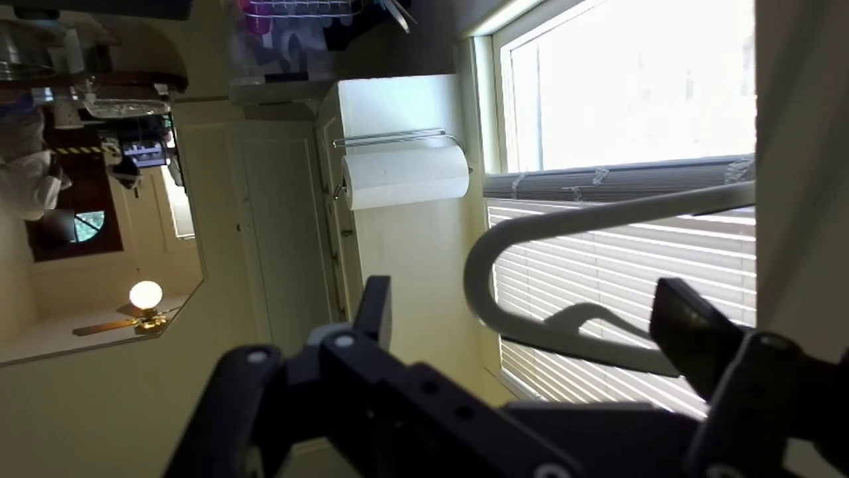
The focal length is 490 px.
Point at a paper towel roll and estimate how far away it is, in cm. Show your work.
Pixel: (393, 178)
Endpoints: (345, 183), (467, 169)
Span in pixels = √((467 − 345)² + (183 − 169)²) = 123 px
Physical span ≈ 30.1 cm
Depth = focal length × physical span / span in pixels = 490 × 30.1 / 123 = 119.9 cm
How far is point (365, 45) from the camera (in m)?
1.865
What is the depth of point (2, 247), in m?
3.823
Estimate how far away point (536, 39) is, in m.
1.054
